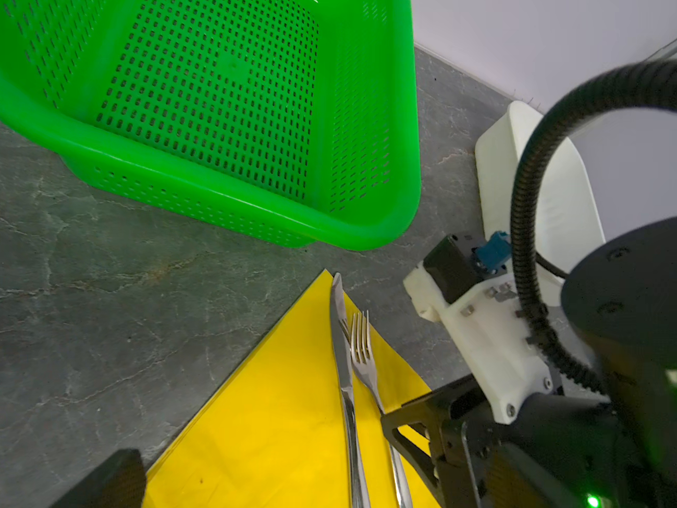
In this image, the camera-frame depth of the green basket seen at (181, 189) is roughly 16.9 cm.
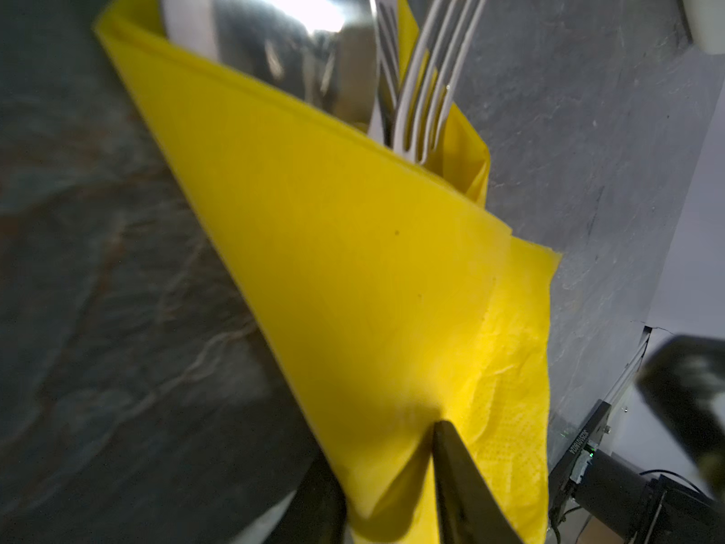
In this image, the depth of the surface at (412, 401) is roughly 7.6 cm.
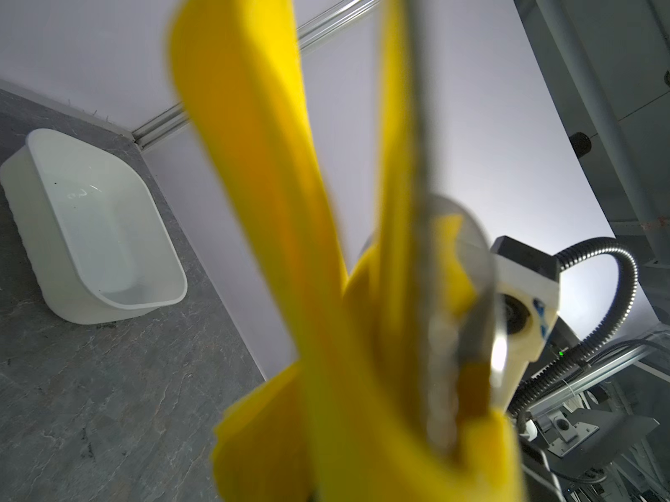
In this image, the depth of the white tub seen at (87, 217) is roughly 46.0 cm.
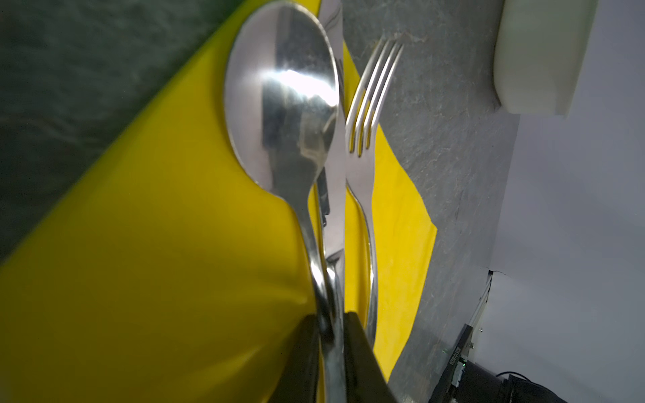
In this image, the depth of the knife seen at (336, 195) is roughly 9.0 cm.
